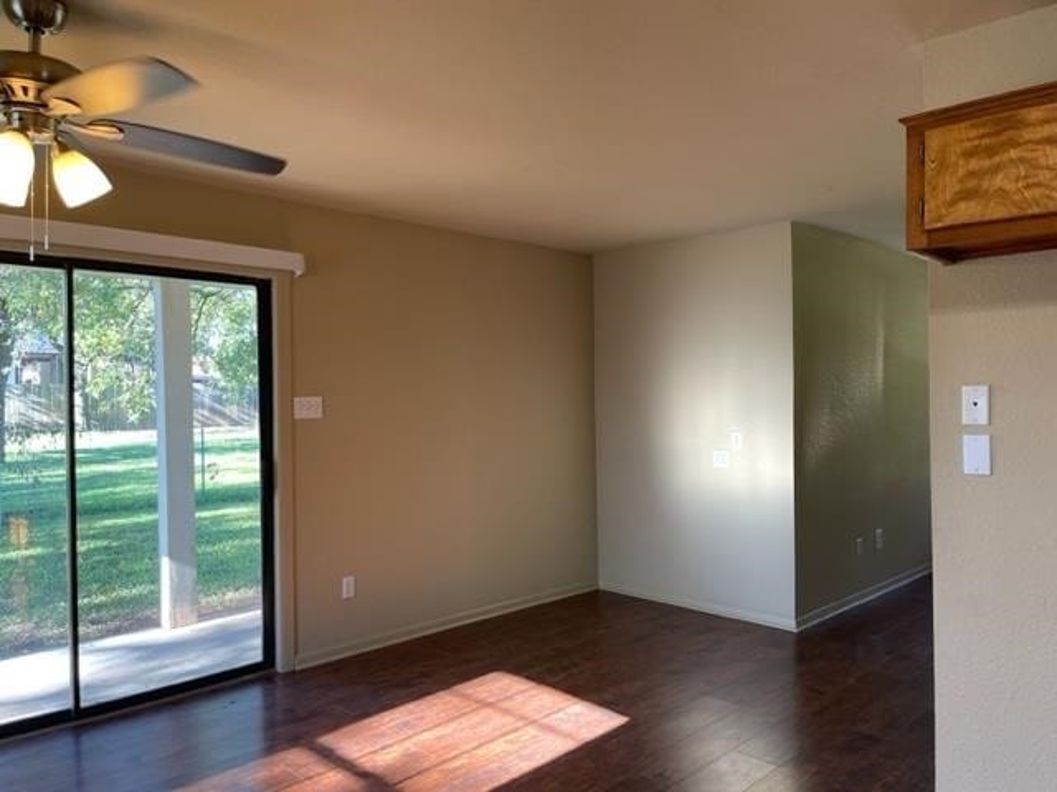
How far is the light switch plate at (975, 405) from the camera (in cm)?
218.6
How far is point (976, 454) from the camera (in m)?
2.186
